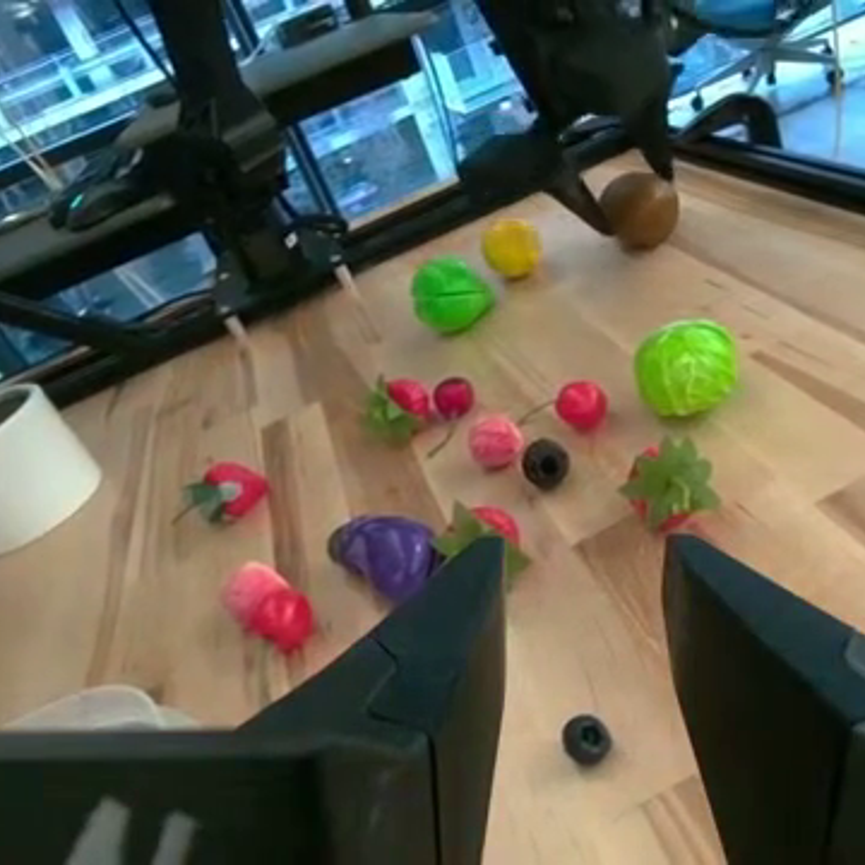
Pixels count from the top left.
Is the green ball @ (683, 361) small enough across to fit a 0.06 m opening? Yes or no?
Yes
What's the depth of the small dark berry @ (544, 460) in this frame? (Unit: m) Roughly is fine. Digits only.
0.37
